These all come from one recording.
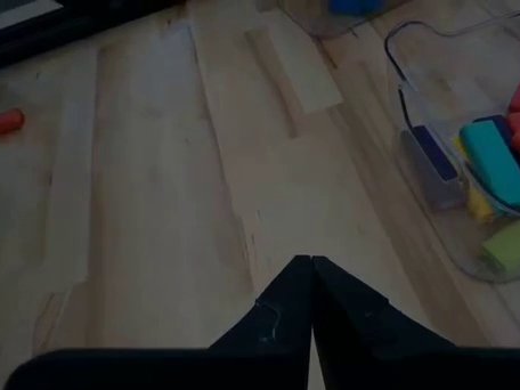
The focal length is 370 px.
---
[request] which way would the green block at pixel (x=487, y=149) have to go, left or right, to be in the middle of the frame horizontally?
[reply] left
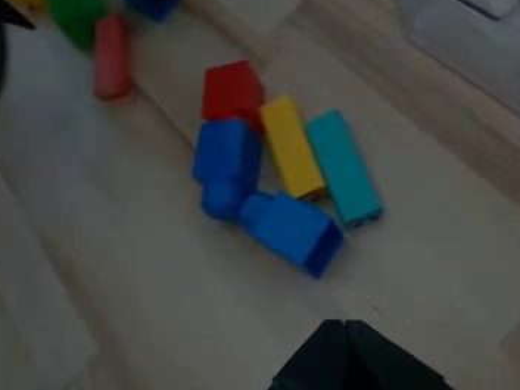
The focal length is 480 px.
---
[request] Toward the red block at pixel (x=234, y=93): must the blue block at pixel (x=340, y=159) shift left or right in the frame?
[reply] left
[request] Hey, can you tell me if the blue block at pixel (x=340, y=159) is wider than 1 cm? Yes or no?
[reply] yes
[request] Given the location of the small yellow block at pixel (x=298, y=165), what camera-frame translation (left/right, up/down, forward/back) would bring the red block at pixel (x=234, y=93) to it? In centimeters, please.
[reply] 4.1 right, 5.0 down, 1.4 back
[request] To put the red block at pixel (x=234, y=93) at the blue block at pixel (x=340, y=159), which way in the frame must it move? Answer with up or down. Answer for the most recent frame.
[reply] down
